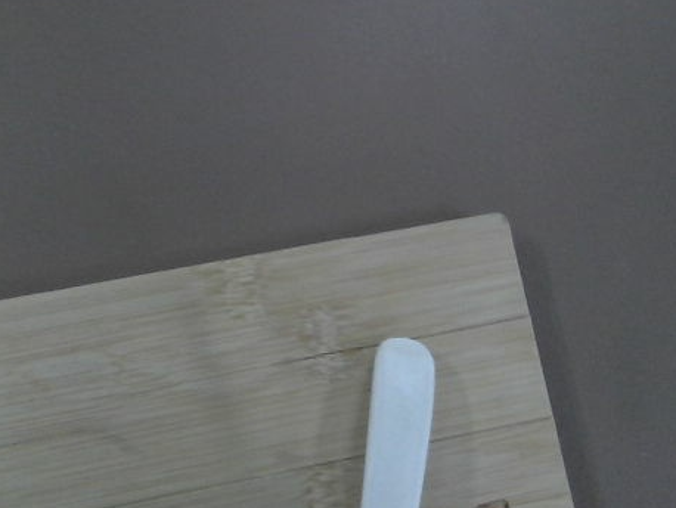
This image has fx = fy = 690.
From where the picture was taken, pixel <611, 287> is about 22.9 cm away.
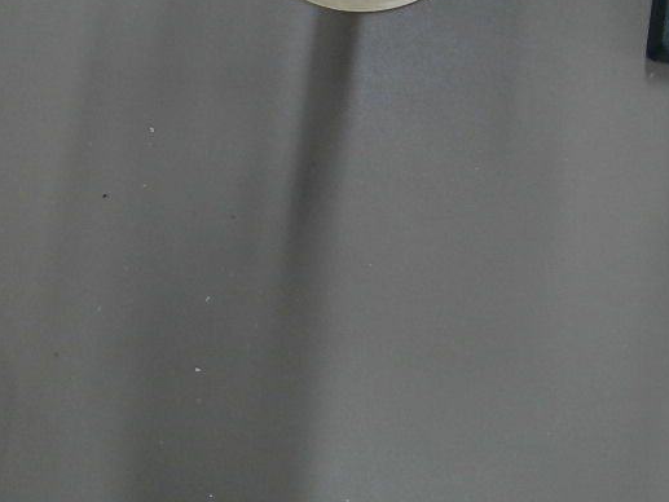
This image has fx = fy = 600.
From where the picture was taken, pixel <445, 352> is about 31.7 cm away.
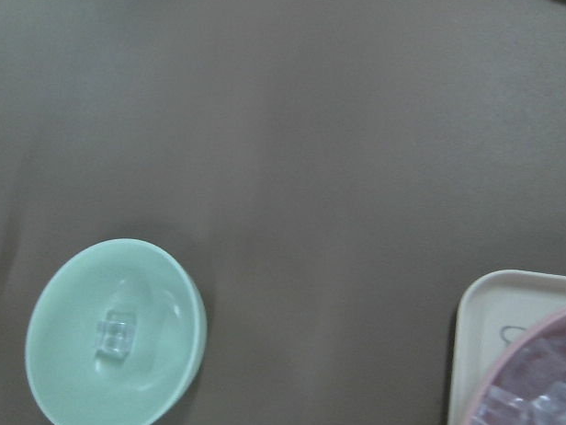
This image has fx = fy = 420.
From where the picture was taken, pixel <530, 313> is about 28.2 cm away.
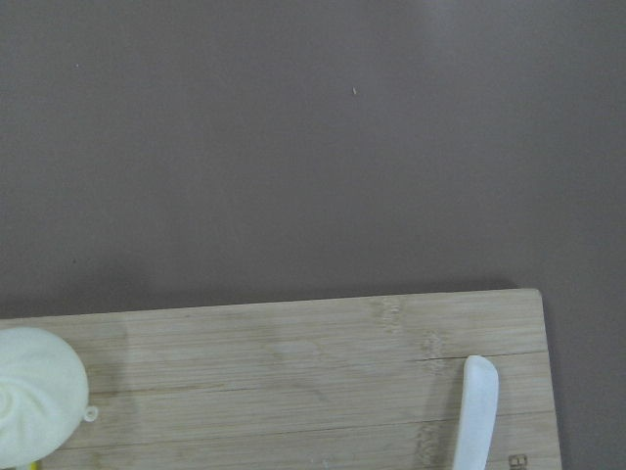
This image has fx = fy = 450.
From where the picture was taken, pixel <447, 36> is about 28.5 cm away.
